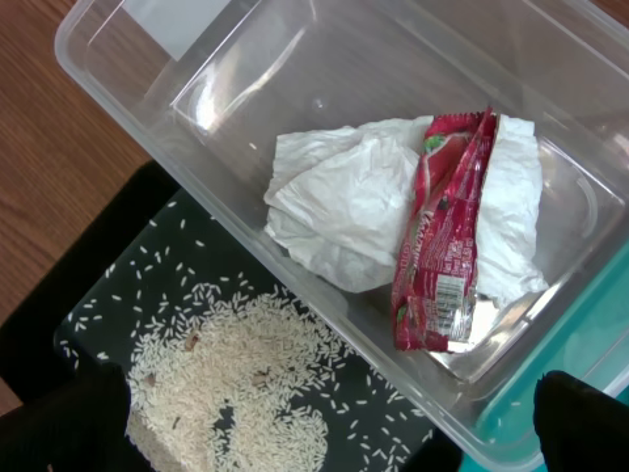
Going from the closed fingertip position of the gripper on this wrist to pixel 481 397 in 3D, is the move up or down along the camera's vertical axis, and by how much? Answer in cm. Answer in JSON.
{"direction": "down", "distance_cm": 6.9}

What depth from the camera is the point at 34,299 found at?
289mm

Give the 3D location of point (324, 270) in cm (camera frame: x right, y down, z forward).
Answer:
(0.6, 1.9, 23.7)

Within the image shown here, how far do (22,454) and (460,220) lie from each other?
0.21 m

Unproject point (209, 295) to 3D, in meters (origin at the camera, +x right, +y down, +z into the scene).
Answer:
(-0.075, 0.043, 0.309)

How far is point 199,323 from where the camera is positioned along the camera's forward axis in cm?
30.8

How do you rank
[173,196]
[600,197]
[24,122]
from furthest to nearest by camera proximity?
[24,122] > [173,196] > [600,197]

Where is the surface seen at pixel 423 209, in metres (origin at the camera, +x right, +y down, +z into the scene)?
(0.058, -0.014, 0.225)

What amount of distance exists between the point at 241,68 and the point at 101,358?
0.24 m

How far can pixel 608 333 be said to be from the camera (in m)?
0.26

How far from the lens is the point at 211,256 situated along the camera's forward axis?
0.31 m

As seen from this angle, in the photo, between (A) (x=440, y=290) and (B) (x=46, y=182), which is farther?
(B) (x=46, y=182)

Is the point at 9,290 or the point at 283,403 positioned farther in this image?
the point at 9,290

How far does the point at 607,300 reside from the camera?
10.30 inches

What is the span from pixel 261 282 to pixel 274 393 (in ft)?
0.25

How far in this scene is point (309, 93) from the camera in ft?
1.01

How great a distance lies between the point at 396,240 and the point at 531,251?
0.291ft

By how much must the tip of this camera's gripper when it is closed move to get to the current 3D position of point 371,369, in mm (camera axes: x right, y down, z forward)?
(35, 56, 190)

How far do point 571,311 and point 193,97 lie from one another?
297 mm

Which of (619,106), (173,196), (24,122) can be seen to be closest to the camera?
(619,106)

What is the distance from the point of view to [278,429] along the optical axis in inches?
11.50

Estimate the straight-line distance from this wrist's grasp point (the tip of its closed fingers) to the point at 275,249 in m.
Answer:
0.14

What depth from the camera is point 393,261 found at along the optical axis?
0.23 metres

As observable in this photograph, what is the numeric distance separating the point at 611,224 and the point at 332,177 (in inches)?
7.28

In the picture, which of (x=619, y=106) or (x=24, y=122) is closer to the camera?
(x=619, y=106)

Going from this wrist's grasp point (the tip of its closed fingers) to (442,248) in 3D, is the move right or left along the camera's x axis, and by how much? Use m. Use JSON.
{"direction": "right", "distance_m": 0.068}

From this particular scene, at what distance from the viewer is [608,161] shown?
10.29 inches
